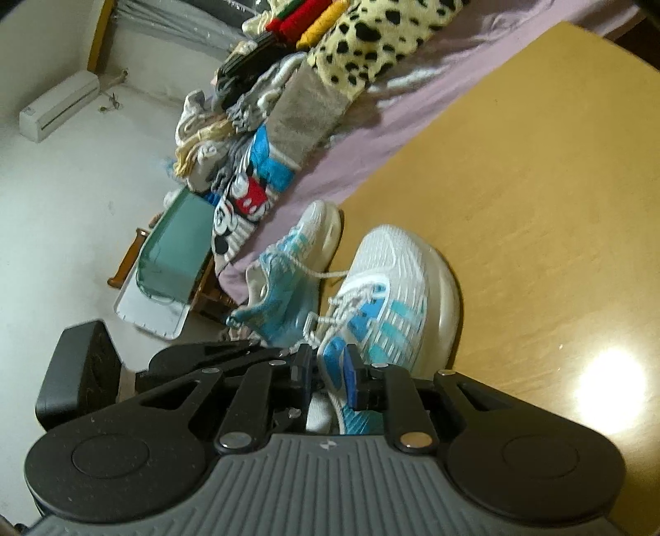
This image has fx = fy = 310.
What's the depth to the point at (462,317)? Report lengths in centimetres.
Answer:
Close to 23.1 centimetres.
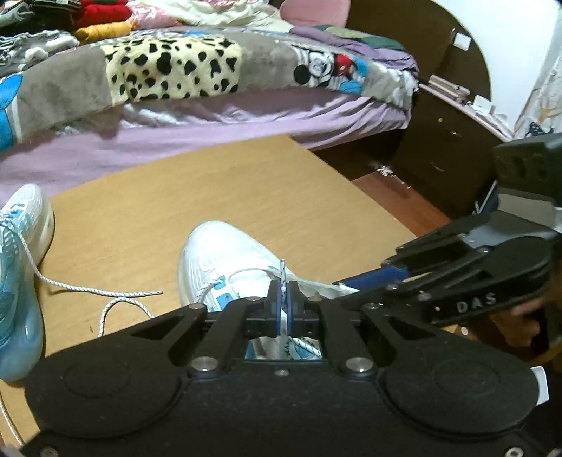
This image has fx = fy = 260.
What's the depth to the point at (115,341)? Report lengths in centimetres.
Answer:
Close to 6.0 centimetres.
